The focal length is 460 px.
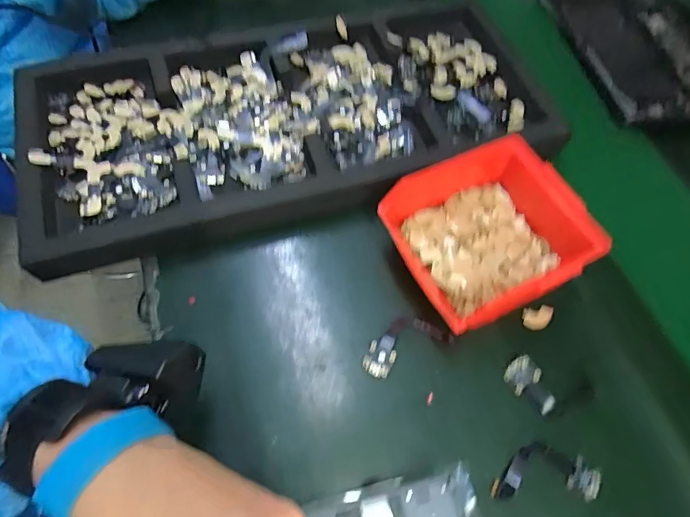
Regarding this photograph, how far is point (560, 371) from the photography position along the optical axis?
350 millimetres

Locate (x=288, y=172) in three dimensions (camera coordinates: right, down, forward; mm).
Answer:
(-51, -77, 413)

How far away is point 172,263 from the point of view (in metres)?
0.38

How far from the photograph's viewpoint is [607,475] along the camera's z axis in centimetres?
31.9

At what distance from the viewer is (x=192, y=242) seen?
1.230 ft

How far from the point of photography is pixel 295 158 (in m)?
0.42

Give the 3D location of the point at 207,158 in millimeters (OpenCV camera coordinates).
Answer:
(-124, -90, 412)

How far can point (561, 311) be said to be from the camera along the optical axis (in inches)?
14.59

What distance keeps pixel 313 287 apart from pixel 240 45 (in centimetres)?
26.4

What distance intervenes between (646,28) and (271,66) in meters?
0.46

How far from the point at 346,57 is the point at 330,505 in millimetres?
414

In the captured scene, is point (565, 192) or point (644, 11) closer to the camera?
point (565, 192)

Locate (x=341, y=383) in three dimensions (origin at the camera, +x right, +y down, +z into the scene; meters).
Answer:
(-0.003, 0.094, 0.341)

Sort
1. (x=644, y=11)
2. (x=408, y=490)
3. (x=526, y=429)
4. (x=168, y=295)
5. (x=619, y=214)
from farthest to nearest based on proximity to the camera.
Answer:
1. (x=644, y=11)
2. (x=619, y=214)
3. (x=168, y=295)
4. (x=526, y=429)
5. (x=408, y=490)

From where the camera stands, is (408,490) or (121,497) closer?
(121,497)

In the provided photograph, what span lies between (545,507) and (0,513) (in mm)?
319

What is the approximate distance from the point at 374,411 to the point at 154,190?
0.26m

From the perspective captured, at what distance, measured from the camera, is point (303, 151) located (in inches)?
16.66

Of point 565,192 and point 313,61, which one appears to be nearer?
point 565,192

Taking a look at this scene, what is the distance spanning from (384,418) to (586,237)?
0.20m

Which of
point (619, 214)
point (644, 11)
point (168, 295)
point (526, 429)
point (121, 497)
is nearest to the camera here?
point (121, 497)

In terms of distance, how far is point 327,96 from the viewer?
457 millimetres

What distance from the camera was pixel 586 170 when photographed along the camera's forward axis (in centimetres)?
48.1
